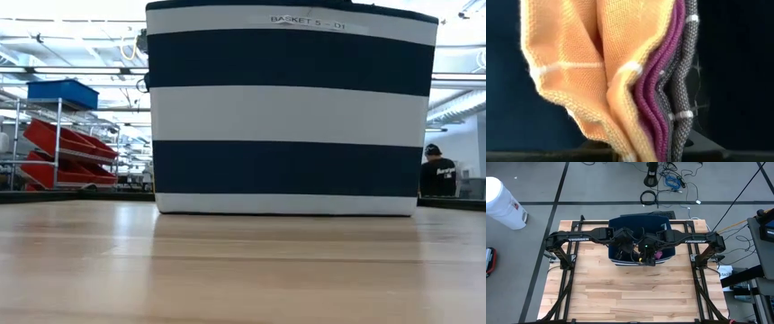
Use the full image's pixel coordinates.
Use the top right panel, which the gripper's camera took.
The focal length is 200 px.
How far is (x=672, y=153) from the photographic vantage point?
0.210ft

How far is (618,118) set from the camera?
0.07 meters

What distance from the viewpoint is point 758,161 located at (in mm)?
36

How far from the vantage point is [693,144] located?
0.06 meters

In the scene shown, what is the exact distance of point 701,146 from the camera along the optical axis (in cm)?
6.0

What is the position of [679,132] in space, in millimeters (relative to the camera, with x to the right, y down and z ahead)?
(17, 18, 68)

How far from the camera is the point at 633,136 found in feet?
0.21

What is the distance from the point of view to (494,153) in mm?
34

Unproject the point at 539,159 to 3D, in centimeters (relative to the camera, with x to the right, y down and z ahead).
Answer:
(-1.6, 1.4, 3.4)

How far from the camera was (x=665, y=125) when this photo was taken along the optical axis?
7.1cm

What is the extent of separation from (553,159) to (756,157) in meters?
0.04

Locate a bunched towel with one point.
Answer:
(620, 56)
